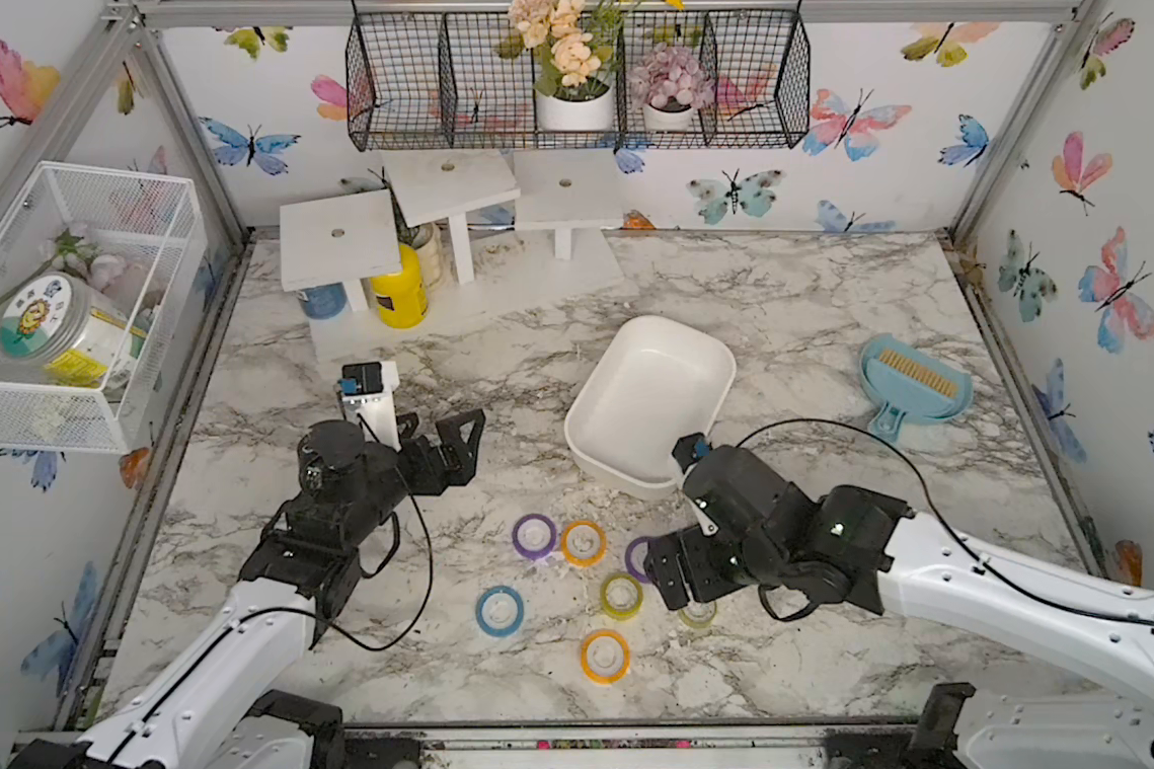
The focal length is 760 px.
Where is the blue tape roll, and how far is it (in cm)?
(481, 621), 85.0 cm
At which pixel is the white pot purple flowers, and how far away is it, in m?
(672, 82), 0.889 m
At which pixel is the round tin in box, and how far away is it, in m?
(51, 315), 0.643 m
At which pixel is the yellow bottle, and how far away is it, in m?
(399, 300), 1.040 m
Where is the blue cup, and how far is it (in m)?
(327, 301), 1.077 m
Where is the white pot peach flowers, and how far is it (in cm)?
(569, 41), 82.0 cm
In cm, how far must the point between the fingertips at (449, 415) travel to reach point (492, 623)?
23.8
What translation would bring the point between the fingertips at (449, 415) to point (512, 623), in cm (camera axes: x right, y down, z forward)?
6.9, 23.2, 0.5
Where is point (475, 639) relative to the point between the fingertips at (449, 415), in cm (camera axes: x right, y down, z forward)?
2.9, 24.7, -0.3
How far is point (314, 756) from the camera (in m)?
0.645
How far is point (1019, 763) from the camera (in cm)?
58.8
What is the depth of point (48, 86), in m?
0.836
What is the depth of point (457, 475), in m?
0.759
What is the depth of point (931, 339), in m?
1.103
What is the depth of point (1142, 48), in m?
0.915
